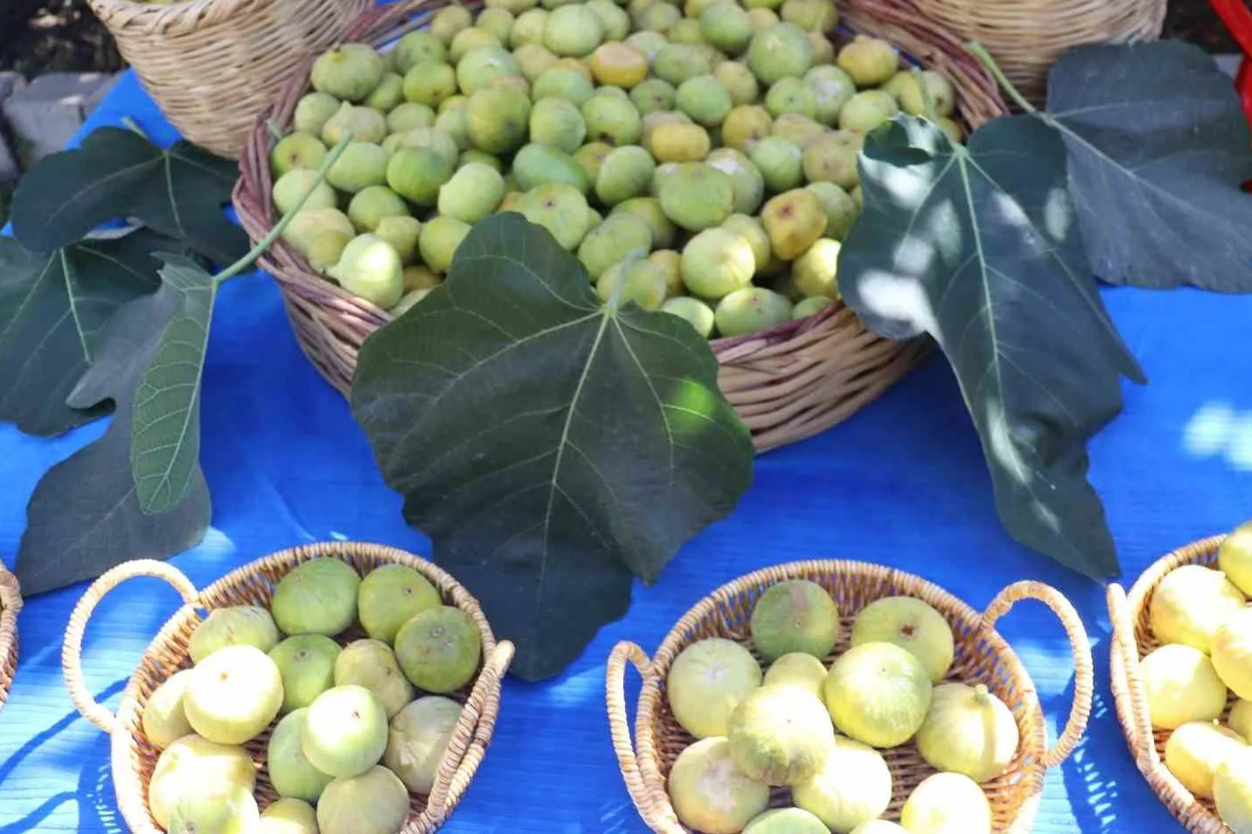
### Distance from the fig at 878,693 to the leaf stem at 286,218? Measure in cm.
42.4

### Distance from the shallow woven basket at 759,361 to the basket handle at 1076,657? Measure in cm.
23.3

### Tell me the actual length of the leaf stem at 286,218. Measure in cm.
11.3

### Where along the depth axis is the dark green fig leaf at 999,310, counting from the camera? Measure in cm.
98.3

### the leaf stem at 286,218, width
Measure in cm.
0.6

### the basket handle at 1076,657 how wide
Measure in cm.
4.9

